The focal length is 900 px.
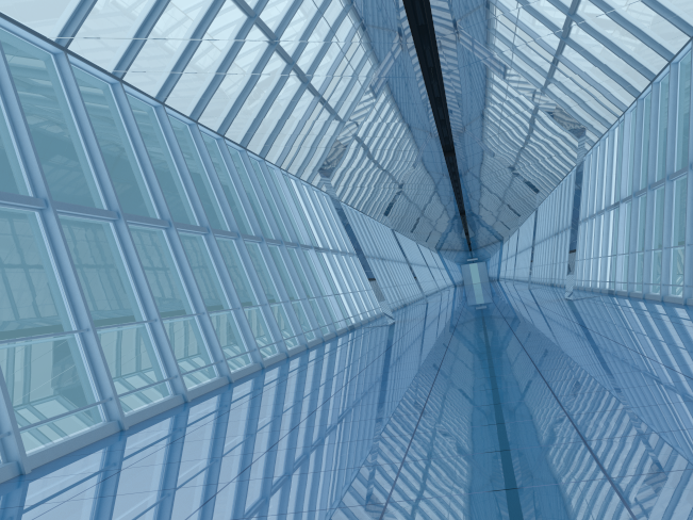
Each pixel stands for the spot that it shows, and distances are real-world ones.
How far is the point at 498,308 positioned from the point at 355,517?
2193 cm

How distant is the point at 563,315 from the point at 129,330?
15.5 meters

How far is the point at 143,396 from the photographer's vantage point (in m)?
29.0

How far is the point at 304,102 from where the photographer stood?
578 inches

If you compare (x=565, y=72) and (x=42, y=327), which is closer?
(x=565, y=72)

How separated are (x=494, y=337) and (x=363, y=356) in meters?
2.04

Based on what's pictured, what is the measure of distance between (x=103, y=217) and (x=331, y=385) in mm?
3273

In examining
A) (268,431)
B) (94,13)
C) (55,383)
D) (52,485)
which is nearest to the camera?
(52,485)

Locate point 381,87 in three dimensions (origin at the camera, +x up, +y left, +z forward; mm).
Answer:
(2447, -526, 13083)

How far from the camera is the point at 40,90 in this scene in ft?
119

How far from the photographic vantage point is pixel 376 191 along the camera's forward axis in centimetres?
3160

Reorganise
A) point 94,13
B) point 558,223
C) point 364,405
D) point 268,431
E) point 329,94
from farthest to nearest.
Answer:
1. point 558,223
2. point 329,94
3. point 94,13
4. point 364,405
5. point 268,431

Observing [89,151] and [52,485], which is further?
[89,151]

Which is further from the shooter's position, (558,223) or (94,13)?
(558,223)

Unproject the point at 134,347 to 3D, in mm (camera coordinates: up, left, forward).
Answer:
(-2527, 6434, 28968)

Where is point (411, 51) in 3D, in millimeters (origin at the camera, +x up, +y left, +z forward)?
(2443, -797, 10696)

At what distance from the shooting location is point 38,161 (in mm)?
9462

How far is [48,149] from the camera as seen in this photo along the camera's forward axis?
3449 centimetres

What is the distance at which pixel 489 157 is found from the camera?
23.5 metres

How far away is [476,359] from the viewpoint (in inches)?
452

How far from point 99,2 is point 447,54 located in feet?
14.5

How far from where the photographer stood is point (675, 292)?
2904 cm

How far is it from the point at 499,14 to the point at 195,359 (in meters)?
19.4
